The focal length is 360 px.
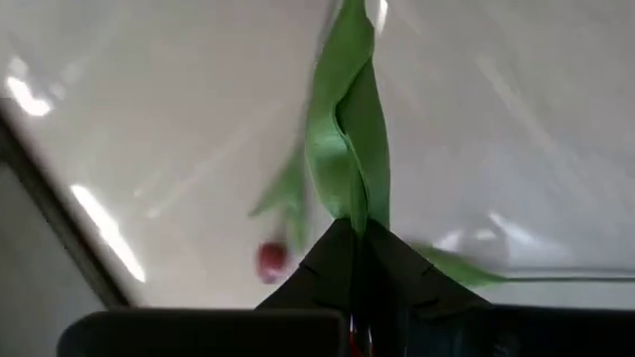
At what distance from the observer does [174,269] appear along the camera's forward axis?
48.0 cm

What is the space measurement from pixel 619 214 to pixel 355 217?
1.058ft

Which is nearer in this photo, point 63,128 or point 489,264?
point 489,264

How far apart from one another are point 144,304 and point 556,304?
50.8 centimetres

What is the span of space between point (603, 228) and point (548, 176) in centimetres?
6.4

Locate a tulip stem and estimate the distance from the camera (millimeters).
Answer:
(349, 140), 95 millimeters

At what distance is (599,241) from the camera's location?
310 millimetres

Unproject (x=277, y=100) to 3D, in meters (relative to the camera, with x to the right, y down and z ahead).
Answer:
(-0.042, -0.083, 0.383)

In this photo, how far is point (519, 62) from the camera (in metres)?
0.303

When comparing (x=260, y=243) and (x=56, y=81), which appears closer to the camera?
(x=260, y=243)

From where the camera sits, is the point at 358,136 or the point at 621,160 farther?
the point at 621,160

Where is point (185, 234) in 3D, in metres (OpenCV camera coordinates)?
(-0.168, 0.071, 0.461)

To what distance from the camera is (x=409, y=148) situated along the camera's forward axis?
34.7cm

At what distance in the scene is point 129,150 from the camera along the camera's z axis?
0.464 m

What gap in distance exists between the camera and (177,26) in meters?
0.406

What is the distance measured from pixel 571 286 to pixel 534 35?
0.747 feet

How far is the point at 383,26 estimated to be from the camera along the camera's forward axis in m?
0.333

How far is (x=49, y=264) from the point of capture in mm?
566
